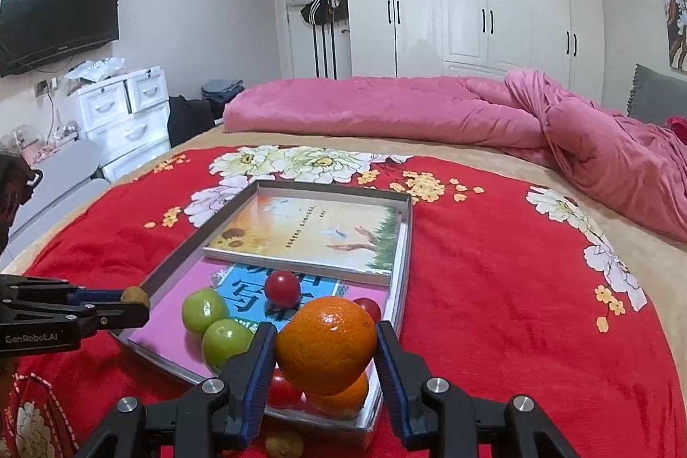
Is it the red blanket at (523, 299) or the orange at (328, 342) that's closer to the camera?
The orange

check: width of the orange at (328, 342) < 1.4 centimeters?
No

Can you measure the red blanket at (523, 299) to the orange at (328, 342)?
23.0 centimeters

